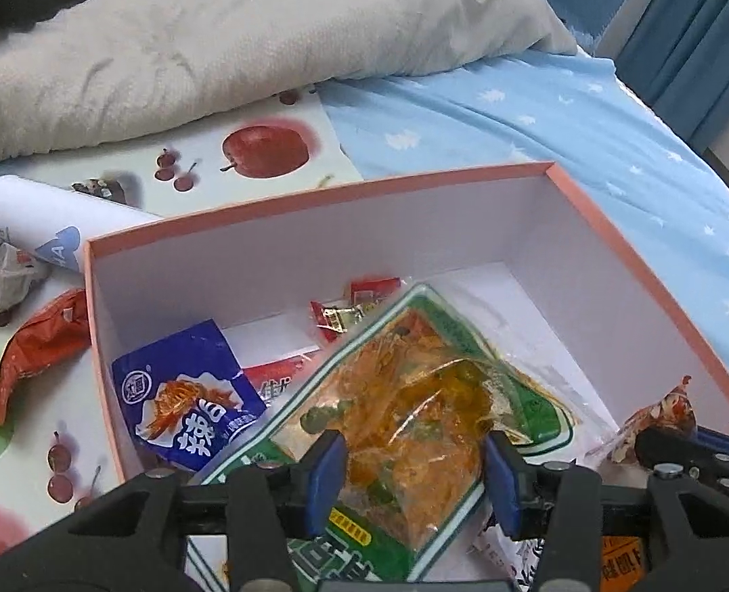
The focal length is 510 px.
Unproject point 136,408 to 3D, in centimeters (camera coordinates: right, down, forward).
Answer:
(-13.0, 6.1, 26.1)

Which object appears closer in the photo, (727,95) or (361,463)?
(361,463)

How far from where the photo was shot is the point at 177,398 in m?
0.275

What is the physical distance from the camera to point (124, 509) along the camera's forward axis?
8.3cm

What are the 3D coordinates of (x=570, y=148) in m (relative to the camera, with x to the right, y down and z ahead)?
(0.263, -0.196, 0.603)

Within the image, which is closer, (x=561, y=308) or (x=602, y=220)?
(x=602, y=220)

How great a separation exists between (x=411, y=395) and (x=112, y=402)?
14.9cm

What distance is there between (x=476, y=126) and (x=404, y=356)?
1.614 feet

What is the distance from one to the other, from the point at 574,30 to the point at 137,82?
1.457 m

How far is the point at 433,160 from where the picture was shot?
52.5 centimetres

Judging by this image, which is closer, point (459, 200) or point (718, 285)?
point (459, 200)

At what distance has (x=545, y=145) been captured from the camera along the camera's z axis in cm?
58.7

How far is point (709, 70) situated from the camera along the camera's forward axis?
65.60 inches

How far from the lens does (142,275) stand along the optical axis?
0.930 ft

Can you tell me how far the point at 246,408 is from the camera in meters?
0.291

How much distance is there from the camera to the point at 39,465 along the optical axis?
0.895ft

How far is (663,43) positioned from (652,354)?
7.380 feet

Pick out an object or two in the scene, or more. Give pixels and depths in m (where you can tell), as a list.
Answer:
- white bottle (46, 221): 0.330 m
- crinkly green-edged clear packet (418, 387)
- pink cardboard box (598, 266): 0.353 m
